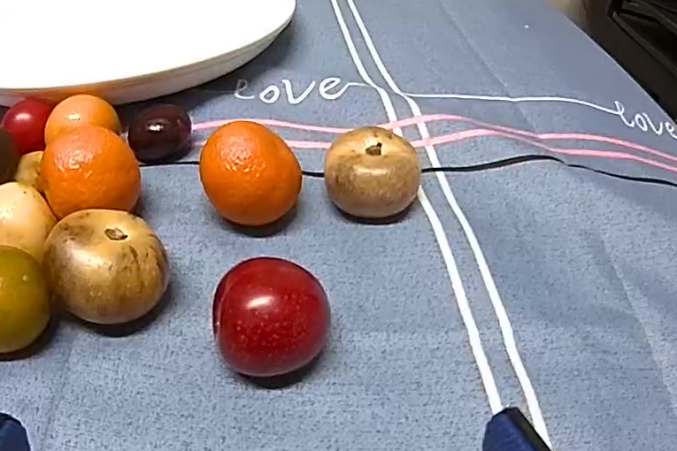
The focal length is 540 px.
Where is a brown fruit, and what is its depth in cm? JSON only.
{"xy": [372, 171], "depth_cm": 21.5}
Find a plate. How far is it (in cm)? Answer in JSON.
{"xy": [116, 25], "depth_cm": 37.1}
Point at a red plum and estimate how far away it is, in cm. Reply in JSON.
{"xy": [271, 317], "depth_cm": 15.9}
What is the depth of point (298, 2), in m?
0.393
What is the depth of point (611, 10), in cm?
94.4
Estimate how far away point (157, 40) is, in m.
0.350
